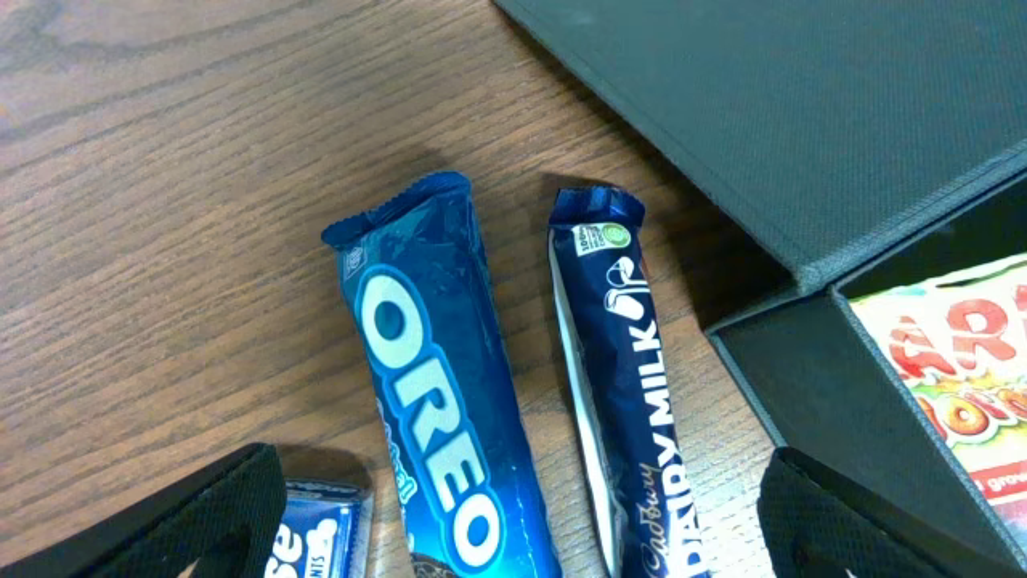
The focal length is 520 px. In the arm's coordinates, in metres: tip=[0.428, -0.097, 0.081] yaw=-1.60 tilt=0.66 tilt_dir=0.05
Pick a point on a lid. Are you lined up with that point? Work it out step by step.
Lid: at (832, 109)
Where the gripper would land if lowered vertically: (526, 445)
Offset right in the image ≈ 0.077 m
Offset up in the image ≈ 0.083 m
Image right, in the arm's axes = (cos(yaw), sin(yaw)) = (cos(-1.60), sin(-1.60)) = (-0.029, -1.000)
Image up, in the arm's axes = (-sin(yaw), cos(yaw)) = (1.000, -0.029)
Move = offset right * image right + offset up * image up = 0.077 * (-0.029, -1.000) + 0.083 * (1.000, -0.029) = (0.081, -0.079) m
New position = tip + move = (0.428, -0.097) + (0.081, -0.079) = (0.509, -0.176) m
Distance to move = sqrt(0.081^2 + (-0.079)^2) = 0.113 m
Lined up (within 0.02 m)? 0.113 >= 0.02, so no
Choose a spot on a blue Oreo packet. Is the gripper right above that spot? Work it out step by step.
Blue Oreo packet: at (408, 248)
Where the gripper would land if lowered vertically: (526, 445)
Offset right in the image ≈ -0.037 m
Offset up in the image ≈ 0.059 m
Image right, in the arm's axes = (cos(yaw), sin(yaw)) = (cos(-1.60), sin(-1.60)) = (-0.029, -1.000)
Image up, in the arm's axes = (-sin(yaw), cos(yaw)) = (1.000, -0.029)
Move = offset right * image right + offset up * image up = -0.037 * (-0.029, -1.000) + 0.059 * (1.000, -0.029) = (0.060, 0.035) m
New position = tip + move = (0.428, -0.097) + (0.060, 0.035) = (0.488, -0.062) m
Distance to move = sqrt(0.060^2 + 0.035^2) = 0.069 m
Lined up (within 0.02 m)? 0.069 >= 0.02, so no
